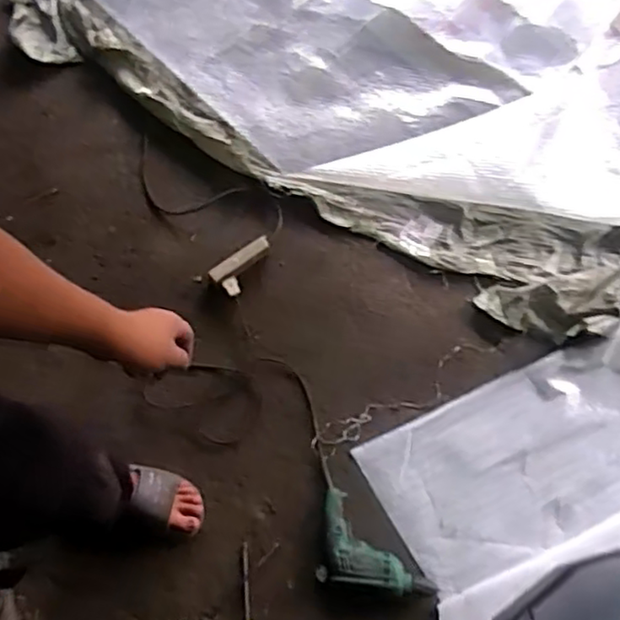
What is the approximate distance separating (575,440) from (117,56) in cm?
145.2

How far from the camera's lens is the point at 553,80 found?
1628 millimetres

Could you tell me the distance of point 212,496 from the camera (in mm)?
1375

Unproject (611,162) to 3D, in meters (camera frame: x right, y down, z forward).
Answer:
(0.736, -0.361, 1.576)

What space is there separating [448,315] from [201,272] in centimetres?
58.2

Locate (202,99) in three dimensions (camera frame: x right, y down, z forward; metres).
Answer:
(-0.275, -0.534, 1.639)

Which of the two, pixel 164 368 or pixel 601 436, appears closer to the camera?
pixel 164 368

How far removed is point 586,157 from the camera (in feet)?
5.12

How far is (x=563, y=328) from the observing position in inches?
56.82

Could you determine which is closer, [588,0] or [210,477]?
[210,477]

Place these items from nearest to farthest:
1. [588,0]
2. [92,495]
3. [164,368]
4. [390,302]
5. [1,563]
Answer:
1. [164,368]
2. [92,495]
3. [1,563]
4. [390,302]
5. [588,0]

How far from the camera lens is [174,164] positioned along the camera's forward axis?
63.30 inches

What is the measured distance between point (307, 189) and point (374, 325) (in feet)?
1.20

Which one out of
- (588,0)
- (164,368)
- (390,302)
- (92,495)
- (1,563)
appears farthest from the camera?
(588,0)

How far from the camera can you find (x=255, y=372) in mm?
1454

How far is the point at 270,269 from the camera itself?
4.993 ft

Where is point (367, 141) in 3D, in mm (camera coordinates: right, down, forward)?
(145, -426, 1628)

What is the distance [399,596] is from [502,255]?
0.78m

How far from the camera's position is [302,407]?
56.50 inches

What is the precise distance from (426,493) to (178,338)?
841 millimetres

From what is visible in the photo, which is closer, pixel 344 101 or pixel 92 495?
pixel 92 495

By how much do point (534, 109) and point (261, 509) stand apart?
1.16 metres

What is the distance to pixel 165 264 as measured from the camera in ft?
5.06
